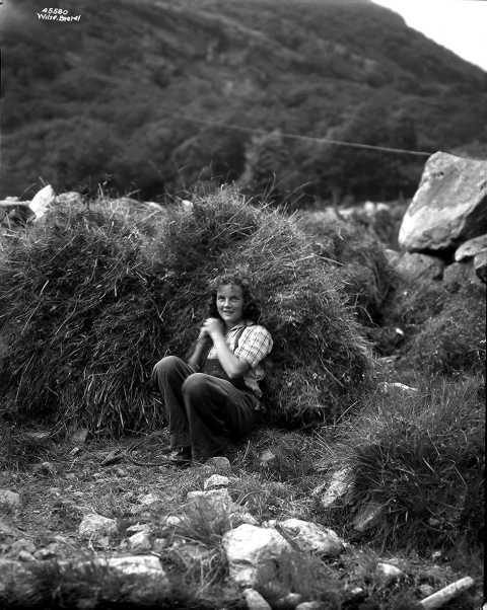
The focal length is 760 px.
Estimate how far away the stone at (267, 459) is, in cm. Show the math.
Edge pixels: (267, 449), (267, 467)
Real size ≈ 11.2 cm
Size in pixels = 467 − 449 = 18 px
Distance = focal length × real size ÷ size in pixels = 760 × 11.2 ÷ 18 = 472.9 cm
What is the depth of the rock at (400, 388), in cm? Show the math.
Edge pixels: (378, 387), (417, 389)
Real size ≈ 27.0 cm
Size in pixels = √((417 − 378)² + (389 − 387)²) = 39 px
Distance = focal length × real size ÷ size in pixels = 760 × 27.0 ÷ 39 = 526.2 cm
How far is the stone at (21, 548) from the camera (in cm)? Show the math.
Edge pixels: (10, 549), (36, 549)
Real size ≈ 11.9 cm
Size in pixels = 36 − 10 = 26 px
Distance = focal length × real size ÷ size in pixels = 760 × 11.9 ÷ 26 = 347.8 cm
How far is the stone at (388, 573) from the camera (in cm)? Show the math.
Edge pixels: (376, 572), (403, 572)
Real size ≈ 12.3 cm
Size in pixels = 403 − 376 = 27 px
Distance = focal length × real size ÷ size in pixels = 760 × 12.3 ÷ 27 = 346.2 cm
